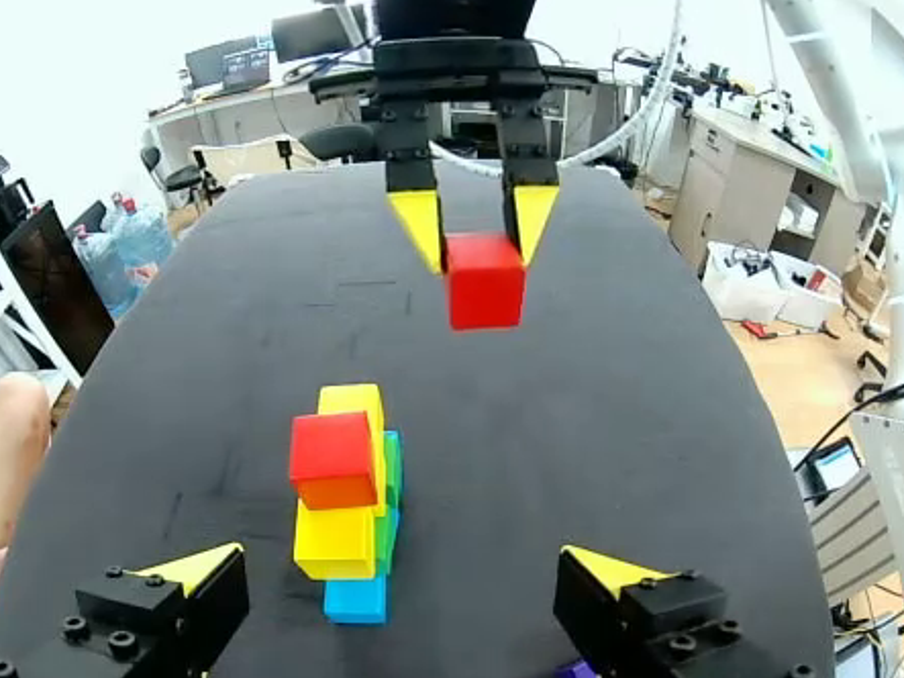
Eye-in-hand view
Prompt: Does the red cube at <486, 268> stay within the width that fits between gripper fingers opened to 0.05 m? True or false?
Response: True

Prompt: If the yellow cube at <335, 538> marks the destination, how far should the red cube at <486, 268> travel left/right, up/down and forward/back as the camera sees it? (Unit: meters) Round it. Count right and up and forward as positive.
Response: [-0.06, -0.11, 0.01]

Prompt: Image-space vertical direction needed to move the blue cube at <354, 601> onto the red cube at <486, 268>: up or down?
Response: up

Prompt: Is the yellow cube at <335, 538> narrow enough to fit between fingers that open to 0.016 m? True or false?
Response: False

